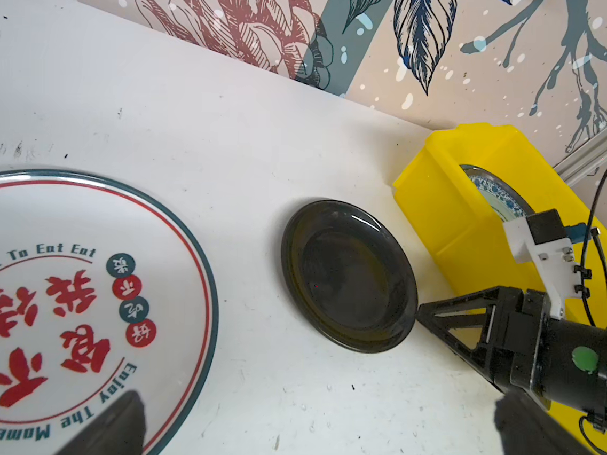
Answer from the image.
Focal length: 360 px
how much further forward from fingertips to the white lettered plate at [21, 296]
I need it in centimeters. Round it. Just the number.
12
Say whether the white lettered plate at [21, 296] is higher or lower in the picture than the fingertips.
Higher.
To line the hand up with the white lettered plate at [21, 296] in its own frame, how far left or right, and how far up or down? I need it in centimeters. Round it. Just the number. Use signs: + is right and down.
[-18, 6]
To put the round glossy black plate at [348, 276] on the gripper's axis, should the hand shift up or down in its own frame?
down
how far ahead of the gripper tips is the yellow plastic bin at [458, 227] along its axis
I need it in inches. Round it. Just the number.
11
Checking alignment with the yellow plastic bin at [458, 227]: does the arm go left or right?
right
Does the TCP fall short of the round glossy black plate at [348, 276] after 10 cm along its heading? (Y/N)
Y.
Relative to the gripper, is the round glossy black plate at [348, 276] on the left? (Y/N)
N.
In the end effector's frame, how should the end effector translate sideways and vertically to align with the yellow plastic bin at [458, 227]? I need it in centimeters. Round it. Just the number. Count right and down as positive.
[16, 12]
